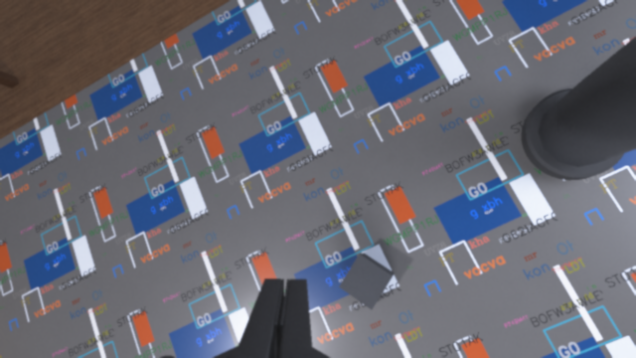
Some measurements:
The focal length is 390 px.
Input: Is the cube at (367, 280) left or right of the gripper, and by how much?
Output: 2.4 in to the right
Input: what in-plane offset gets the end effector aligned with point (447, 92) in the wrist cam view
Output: 6.2 in to the right, 2.8 in up
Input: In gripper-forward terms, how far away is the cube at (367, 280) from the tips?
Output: 9.4 in
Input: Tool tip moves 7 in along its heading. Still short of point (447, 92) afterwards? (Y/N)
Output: Y
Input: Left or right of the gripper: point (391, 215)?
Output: right
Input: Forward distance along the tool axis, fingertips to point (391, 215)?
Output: 11.5 in
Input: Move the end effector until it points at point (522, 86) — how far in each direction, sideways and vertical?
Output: 9.1 in to the right, 3.0 in up
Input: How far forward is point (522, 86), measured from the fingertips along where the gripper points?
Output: 12.2 in
